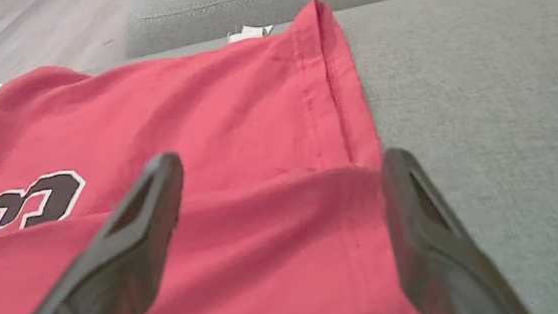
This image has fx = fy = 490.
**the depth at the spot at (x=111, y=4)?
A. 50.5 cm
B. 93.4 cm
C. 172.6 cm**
C

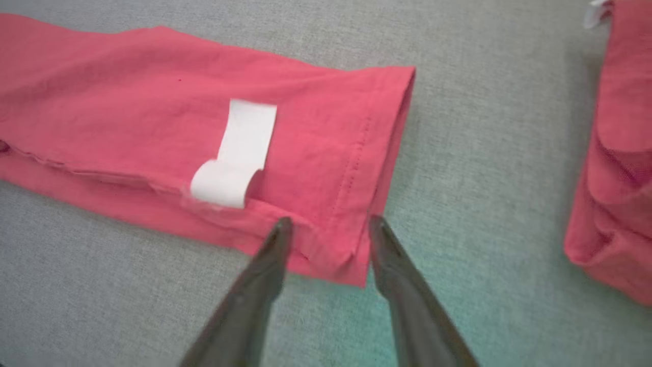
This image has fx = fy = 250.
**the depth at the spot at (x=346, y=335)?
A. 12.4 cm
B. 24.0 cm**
A

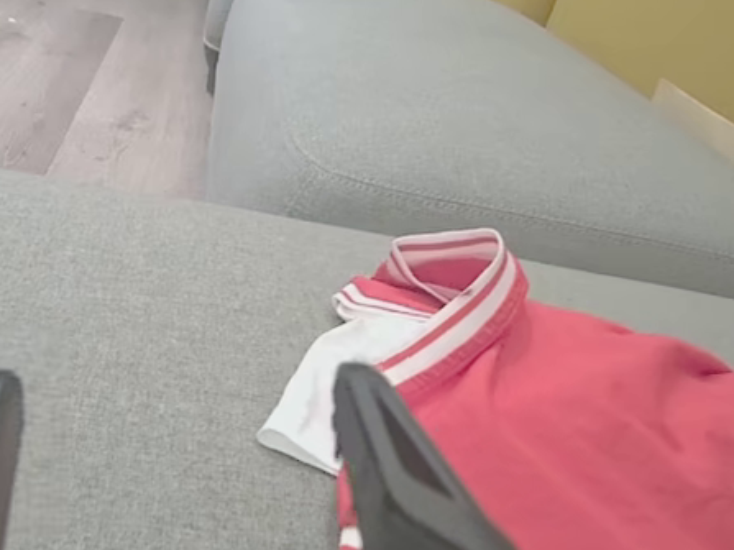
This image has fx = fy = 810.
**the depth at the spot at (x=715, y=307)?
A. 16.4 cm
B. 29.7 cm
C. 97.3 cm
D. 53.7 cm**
D

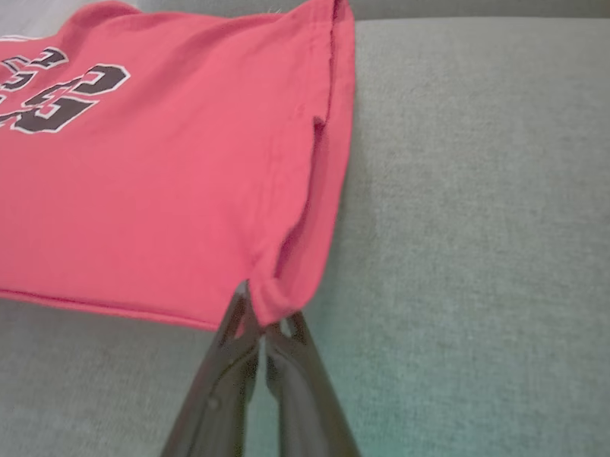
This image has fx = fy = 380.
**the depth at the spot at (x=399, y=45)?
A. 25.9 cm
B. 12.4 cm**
A

